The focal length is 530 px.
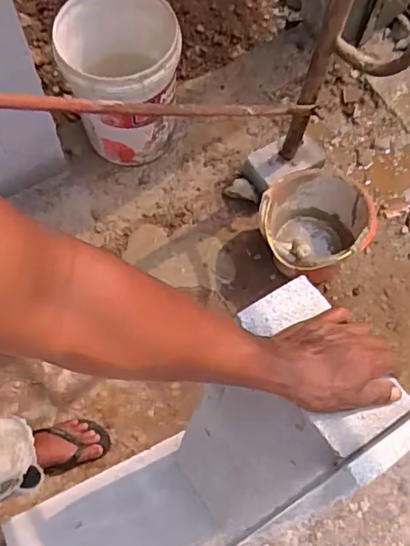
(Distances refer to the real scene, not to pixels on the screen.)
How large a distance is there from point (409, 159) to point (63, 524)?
1456mm

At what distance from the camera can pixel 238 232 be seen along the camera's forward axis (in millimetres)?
1613

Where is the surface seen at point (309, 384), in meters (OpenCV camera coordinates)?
(0.090, 0.098, 0.454)

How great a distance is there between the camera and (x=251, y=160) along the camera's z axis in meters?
1.627

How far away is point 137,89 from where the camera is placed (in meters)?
1.379

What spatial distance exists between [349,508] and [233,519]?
39.2cm

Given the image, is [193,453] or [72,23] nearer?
[193,453]

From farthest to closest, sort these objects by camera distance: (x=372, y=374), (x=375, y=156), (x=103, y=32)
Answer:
(x=375, y=156) → (x=103, y=32) → (x=372, y=374)

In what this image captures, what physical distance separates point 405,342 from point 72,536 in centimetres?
98.6

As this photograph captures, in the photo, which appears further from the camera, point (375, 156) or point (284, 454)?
point (375, 156)

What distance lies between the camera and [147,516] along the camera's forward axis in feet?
3.285

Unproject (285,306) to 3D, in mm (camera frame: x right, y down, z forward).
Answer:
(83, 36, 547)

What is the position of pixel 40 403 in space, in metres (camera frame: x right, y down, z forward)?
(-0.426, 0.339, 1.320)

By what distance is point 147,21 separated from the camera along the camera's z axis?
4.834ft

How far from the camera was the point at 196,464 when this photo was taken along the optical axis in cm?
101.9

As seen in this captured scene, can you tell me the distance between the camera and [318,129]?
5.759 feet

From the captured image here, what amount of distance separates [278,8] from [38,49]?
87.8 centimetres

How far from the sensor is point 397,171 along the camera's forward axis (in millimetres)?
1722

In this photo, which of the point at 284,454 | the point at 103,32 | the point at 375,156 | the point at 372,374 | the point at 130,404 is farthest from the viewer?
the point at 375,156

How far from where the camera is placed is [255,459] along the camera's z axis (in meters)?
0.993

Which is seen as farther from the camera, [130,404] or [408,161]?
[408,161]

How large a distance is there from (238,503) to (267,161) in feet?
3.260

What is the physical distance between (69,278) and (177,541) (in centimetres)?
84.6
